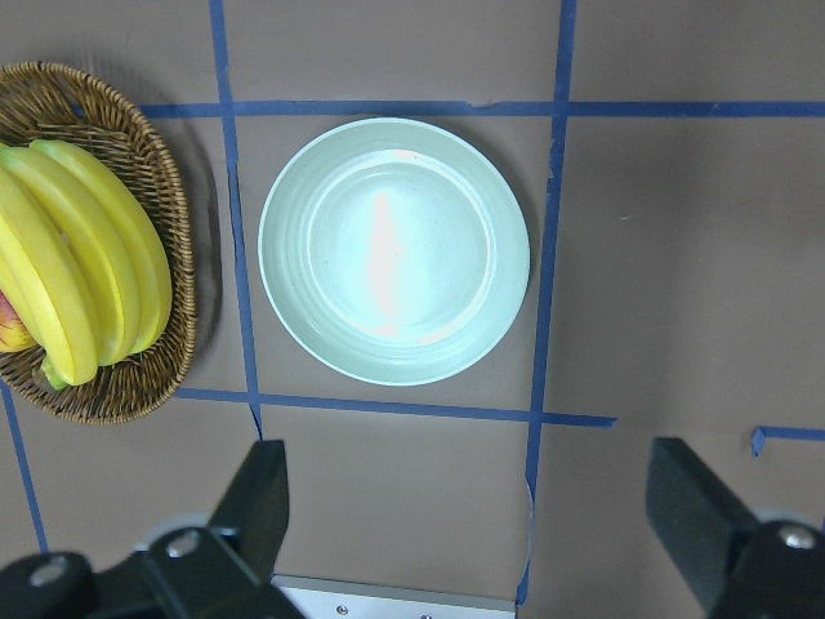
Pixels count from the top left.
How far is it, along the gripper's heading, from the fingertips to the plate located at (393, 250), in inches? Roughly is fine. 12
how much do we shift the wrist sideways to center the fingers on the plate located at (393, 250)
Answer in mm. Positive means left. +39
